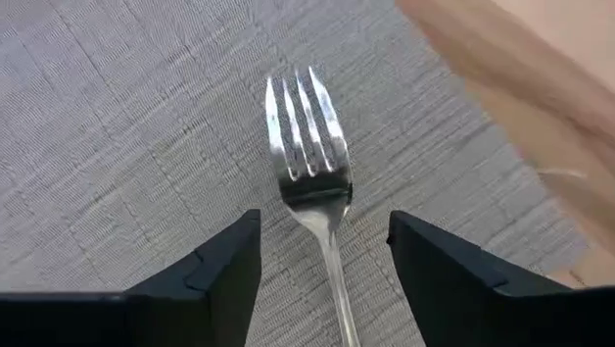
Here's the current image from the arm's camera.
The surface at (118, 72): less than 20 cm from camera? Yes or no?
yes

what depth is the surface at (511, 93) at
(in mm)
It's about 133 mm away.

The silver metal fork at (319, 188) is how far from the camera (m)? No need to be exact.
Maybe 0.12 m.

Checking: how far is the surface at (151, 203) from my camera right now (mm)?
About 148 mm from the camera.

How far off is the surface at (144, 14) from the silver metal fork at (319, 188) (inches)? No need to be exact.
approx 5 in

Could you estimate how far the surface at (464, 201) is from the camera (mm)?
Somewhere near 133 mm.

